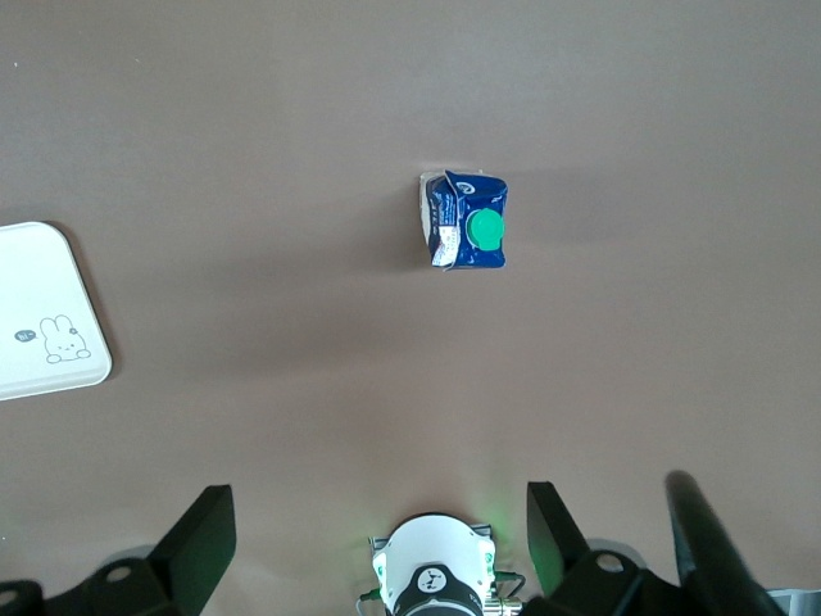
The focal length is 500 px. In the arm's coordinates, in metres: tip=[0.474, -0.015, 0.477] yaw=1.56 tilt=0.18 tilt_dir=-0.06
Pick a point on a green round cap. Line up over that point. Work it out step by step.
Green round cap: at (485, 225)
Going straight down, the gripper lands at: (404, 246)
Error right in the image ≈ 0.072 m
Error up in the image ≈ 0.051 m
Image right, in the arm's axes = (cos(yaw), sin(yaw)) = (cos(1.56), sin(1.56)) = (0.011, 1.000)
Image up, in the arm's axes = (-sin(yaw), cos(yaw)) = (-1.000, 0.011)
Move = error right * image right + error up * image up = 0.072 * (0.011, 1.000) + 0.051 * (-1.000, 0.011) = (-0.050, 0.073) m
Goal = tip + move = (0.474, -0.015) + (-0.050, 0.073) = (0.424, 0.058) m
Length of the move = sqrt((-0.050)^2 + 0.073^2) = 0.088 m
Lined up already (within 0.02 m)? 0.088 >= 0.02, so no
